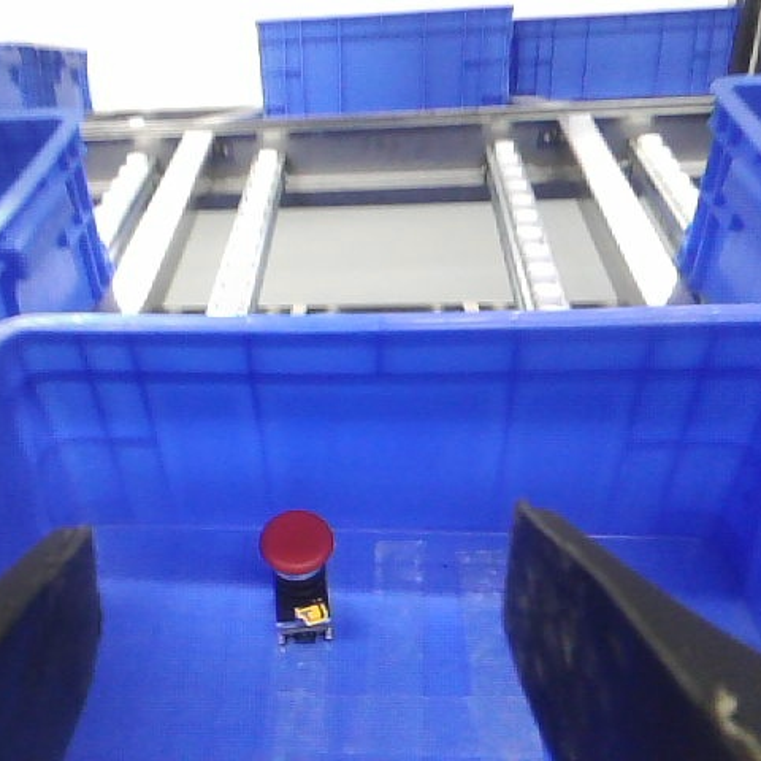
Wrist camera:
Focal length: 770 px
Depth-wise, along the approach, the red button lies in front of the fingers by 24.0 cm.
